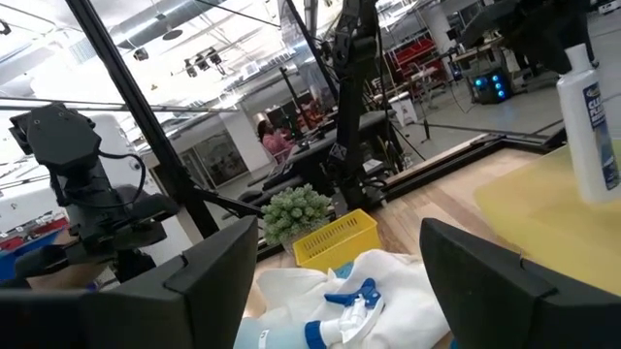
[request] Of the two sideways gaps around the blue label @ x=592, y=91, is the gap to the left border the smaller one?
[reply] No.
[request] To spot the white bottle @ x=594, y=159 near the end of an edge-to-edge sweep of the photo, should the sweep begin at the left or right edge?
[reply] Left.
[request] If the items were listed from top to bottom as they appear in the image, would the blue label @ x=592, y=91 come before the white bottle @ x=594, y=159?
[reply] Yes.
